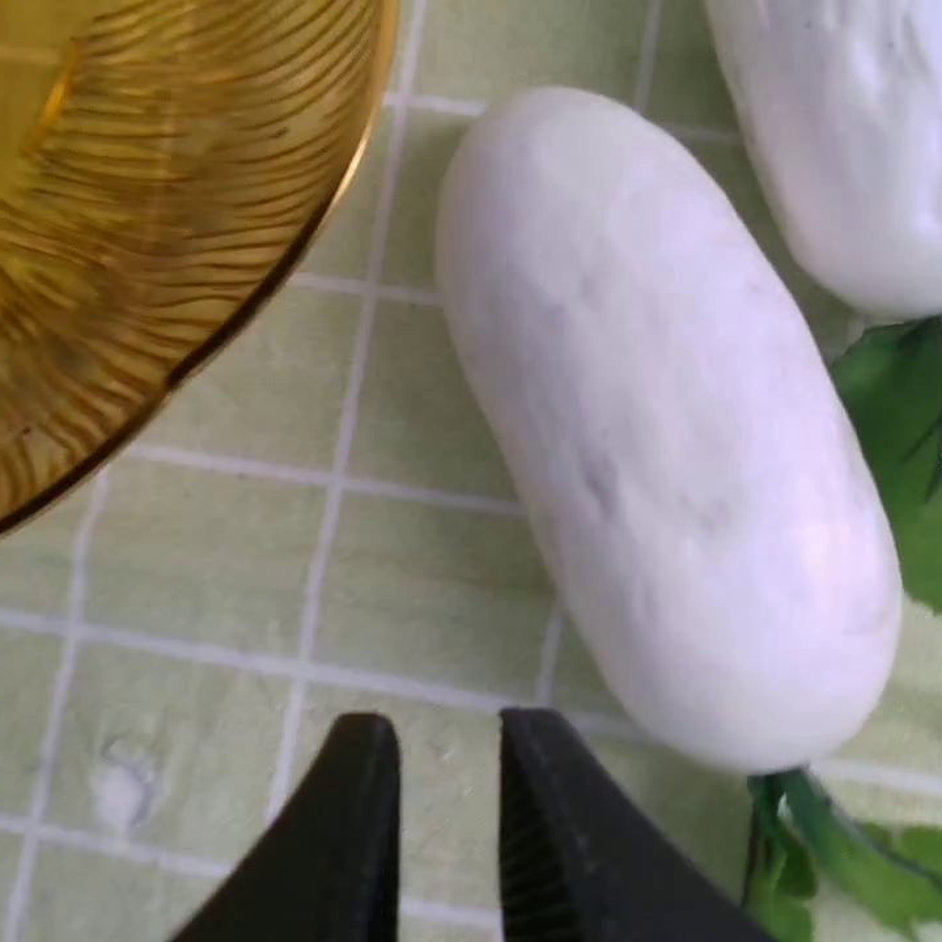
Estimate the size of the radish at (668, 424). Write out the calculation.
Actual span: about 12.3 cm
Endpoints: (529, 92), (810, 760)
Span in pixels = sqrt((810 - 529)^2 + (760 - 92)^2) = 725 px
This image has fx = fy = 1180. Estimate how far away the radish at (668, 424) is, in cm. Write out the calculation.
Depth = focal length * actual span / span in pixels = 1180 * 12.3 / 725 = 20.0 cm
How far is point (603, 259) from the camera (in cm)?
18.8
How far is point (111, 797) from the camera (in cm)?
23.6
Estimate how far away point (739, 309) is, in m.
0.18
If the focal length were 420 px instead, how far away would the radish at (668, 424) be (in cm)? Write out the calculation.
Depth = focal length * actual span / span in pixels = 420 * 12.3 / 725 = 7.1 cm
